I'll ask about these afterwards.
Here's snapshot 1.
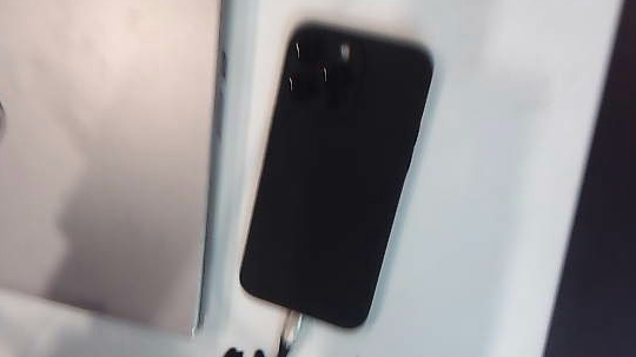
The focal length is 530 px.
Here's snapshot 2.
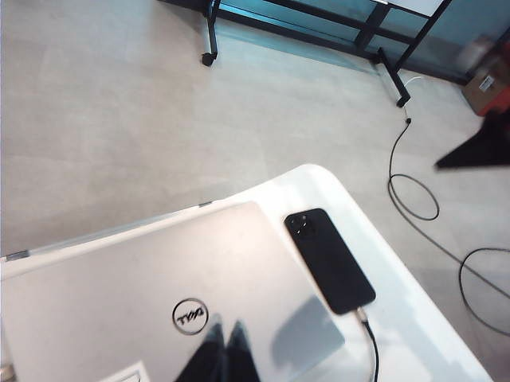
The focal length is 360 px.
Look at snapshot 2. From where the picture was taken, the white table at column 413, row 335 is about 516 millimetres away.
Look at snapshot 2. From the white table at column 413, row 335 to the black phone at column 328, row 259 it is 158 millimetres.
